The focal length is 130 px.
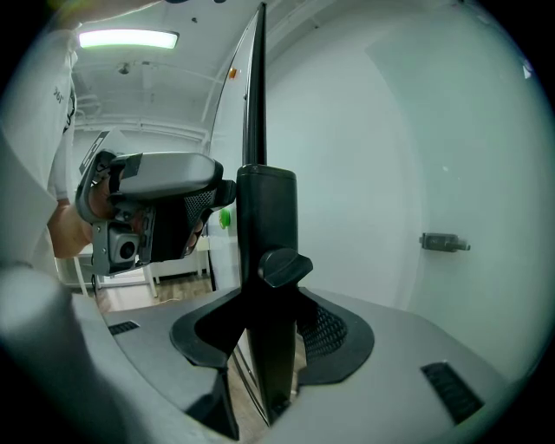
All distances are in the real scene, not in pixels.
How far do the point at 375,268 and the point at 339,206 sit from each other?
0.123 metres

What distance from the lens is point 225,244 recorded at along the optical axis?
2.363 feet

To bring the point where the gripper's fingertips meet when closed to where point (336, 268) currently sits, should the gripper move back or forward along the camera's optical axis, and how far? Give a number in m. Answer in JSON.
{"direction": "forward", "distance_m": 0.127}

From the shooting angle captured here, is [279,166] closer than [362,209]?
No

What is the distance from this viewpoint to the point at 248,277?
83 millimetres

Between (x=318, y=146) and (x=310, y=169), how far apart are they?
5.3 centimetres

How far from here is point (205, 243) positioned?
1021 millimetres

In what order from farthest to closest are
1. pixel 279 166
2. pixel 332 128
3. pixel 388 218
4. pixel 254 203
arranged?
pixel 279 166 → pixel 332 128 → pixel 388 218 → pixel 254 203

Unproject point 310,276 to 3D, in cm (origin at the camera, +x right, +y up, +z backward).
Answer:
(7.7, -12.5, -27.9)

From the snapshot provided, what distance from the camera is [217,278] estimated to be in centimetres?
99.1

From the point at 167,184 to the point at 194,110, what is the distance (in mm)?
3115

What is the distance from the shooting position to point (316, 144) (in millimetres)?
250

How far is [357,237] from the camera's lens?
202 millimetres

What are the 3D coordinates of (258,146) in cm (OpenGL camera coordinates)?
(-1.4, 5.7, -9.2)

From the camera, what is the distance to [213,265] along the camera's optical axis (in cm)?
102.6

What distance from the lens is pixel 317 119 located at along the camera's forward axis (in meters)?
0.239

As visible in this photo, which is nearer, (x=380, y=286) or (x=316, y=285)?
(x=380, y=286)

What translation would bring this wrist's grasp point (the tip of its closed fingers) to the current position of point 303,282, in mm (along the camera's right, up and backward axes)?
(72, -94, -187)

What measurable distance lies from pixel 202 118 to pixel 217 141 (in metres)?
1.954

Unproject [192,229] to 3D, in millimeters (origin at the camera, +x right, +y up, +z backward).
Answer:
(-81, -8, -114)

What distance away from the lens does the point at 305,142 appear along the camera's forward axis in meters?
0.271

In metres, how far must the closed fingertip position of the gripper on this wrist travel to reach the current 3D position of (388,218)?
0.194

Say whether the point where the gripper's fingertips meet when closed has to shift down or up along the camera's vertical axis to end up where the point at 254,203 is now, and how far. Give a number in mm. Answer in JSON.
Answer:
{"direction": "up", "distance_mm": 64}

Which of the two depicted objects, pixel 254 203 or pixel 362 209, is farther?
pixel 362 209

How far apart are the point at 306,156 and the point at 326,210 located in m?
0.131

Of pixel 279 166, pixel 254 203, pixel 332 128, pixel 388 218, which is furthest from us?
pixel 279 166
